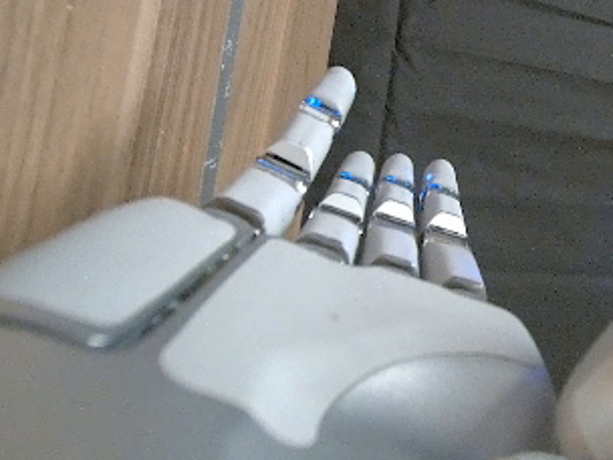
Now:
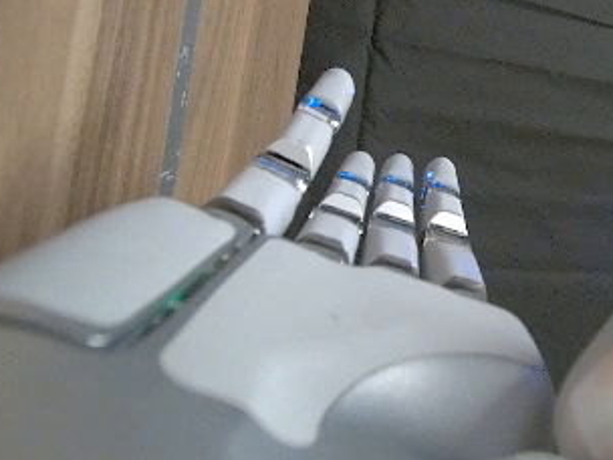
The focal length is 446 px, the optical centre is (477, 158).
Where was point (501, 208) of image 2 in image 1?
[516, 211]
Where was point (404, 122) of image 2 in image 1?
[424, 124]
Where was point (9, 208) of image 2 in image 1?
[79, 184]
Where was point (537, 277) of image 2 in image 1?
[556, 280]
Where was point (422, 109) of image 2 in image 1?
[444, 111]
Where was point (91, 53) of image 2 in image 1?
[152, 40]
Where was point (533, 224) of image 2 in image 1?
[553, 227]
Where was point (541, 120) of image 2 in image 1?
[561, 122]
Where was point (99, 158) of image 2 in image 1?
[155, 142]
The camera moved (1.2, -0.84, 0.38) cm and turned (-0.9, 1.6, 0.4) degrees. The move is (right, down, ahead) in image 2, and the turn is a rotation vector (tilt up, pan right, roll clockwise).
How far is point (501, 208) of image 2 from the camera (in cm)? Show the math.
Match in image 1: (516, 211)
Lens distortion: small
Without the rotation = (516, 211) rotated by (0.9, -1.6, -0.4) degrees = (504, 204)
Shift in y = 204 − 208 = -4 px, too small to triangulate
Depth ≈ 67.8 cm
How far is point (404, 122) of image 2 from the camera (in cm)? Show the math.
Match in image 1: (424, 124)
Lens distortion: small
Without the rotation = (424, 124) rotated by (0.9, -1.6, -0.4) degrees = (411, 117)
Shift in x = 411 − 404 = 7 px, too small to triangulate
Depth ≈ 62.7 cm
